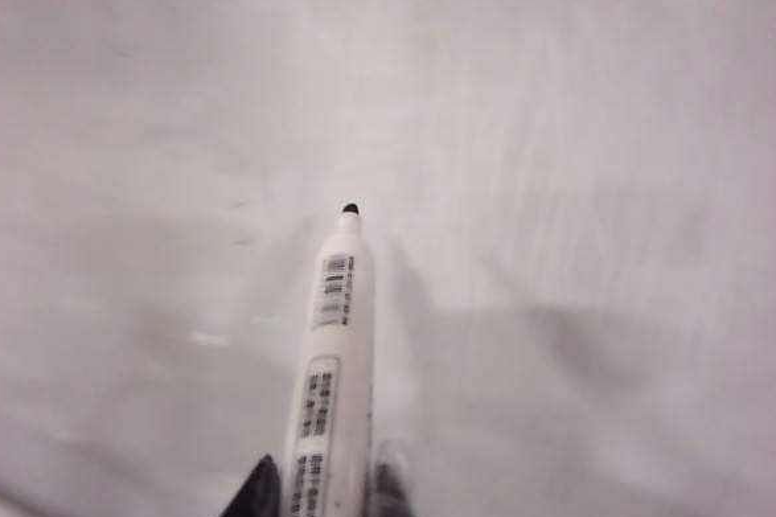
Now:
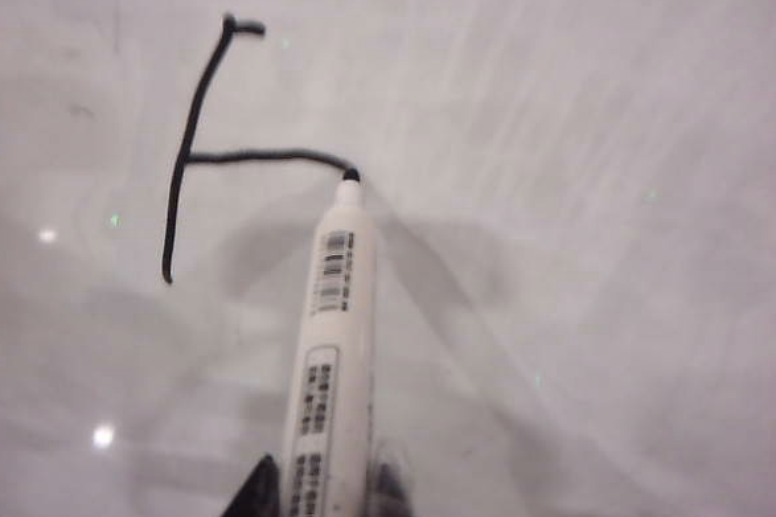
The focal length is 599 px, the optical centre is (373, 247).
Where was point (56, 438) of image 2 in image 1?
hidden
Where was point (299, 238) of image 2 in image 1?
[404, 308]
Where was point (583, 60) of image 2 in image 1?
[595, 150]
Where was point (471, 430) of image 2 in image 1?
[568, 461]
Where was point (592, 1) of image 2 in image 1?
[592, 109]
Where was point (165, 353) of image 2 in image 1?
hidden
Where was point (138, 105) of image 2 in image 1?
[283, 224]
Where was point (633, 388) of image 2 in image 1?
[703, 412]
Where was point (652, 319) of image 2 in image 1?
[703, 348]
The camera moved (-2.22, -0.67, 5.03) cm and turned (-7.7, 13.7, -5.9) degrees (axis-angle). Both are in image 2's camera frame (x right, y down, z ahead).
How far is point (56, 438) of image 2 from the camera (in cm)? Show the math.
Same point in image 1: hidden, so can't triangulate
Depth: about 23.9 cm
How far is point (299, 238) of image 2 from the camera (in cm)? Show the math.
Same point in image 1: (404, 308)
Lens distortion: small
Corrected for the turn = (404, 308) rotated by (7.7, -13.7, 5.9) degrees = (257, 223)
Disparity in x = 257 - 299 = -42 px
Pixels from centre = 257 - 373 = -116 px
Depth = (focal length * move right - pixels from centre * move ahead) / disparity = (599 * (-2.22) - (-116) * 5.03) / (-42) = (-1329.78 - (-583.48)) / (-42) = -746.3 / (-42) = 17.8 cm
